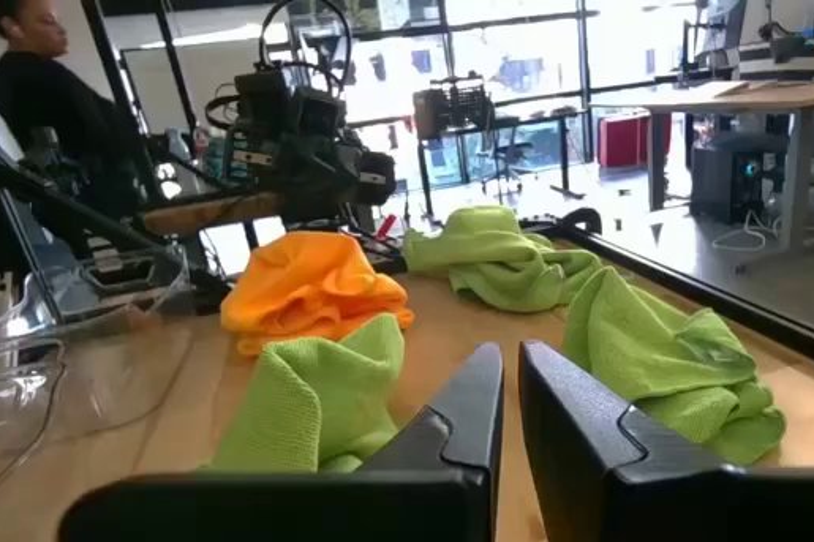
Must the jaws be moved left so they line up with the lime green towel near <313, 424>? (yes/no) yes
remaining gripper advance to the lime green towel near <313, 424>, in mm? 109 millimeters
